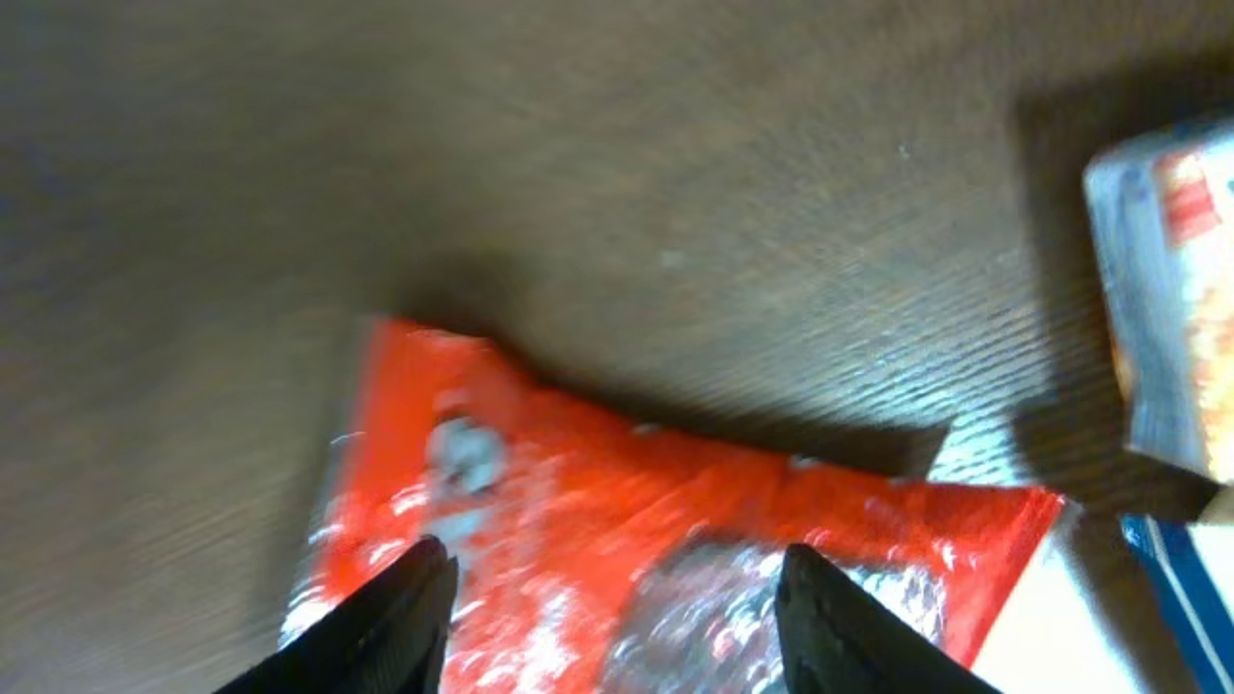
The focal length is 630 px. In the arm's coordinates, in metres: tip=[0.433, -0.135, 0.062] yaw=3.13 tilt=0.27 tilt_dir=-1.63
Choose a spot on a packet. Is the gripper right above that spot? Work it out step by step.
Packet: pixel (1159, 182)
Spot straight below the gripper: (609, 450)
Error right in the picture ≈ 0.112 m
Error up in the picture ≈ 0.062 m
Picture right, in the arm's axes = (cos(yaw), sin(yaw)) = (cos(3.13), sin(3.13)) = (-1.000, 0.012)
Picture up, in the arm's axes = (-sin(yaw), cos(yaw)) = (-0.012, -1.000)
Move = error right · picture right + error up · picture up = 0.112 · (-1.000, 0.012) + 0.062 · (-0.012, -1.000) = (-0.113, -0.061) m
Goal = tip + move = (0.433, -0.135) + (-0.113, -0.061) = (0.320, -0.196) m
Length of the move = √((-0.113)² + (-0.061)²) = 0.128 m
Lined up (within 0.02 m)? 0.128 ≥ 0.02, so no
